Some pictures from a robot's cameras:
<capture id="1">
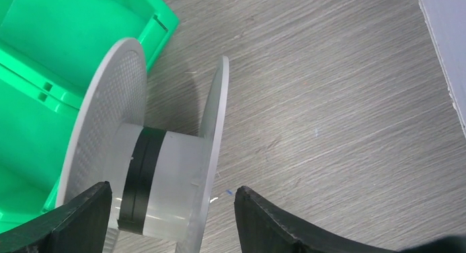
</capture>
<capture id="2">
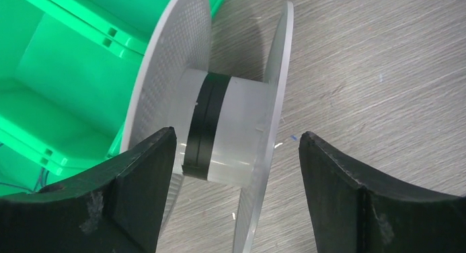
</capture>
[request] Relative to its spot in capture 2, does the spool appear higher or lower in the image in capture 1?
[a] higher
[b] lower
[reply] b
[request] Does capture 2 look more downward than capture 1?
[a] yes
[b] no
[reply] a
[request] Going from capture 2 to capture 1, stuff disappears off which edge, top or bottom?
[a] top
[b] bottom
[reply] b
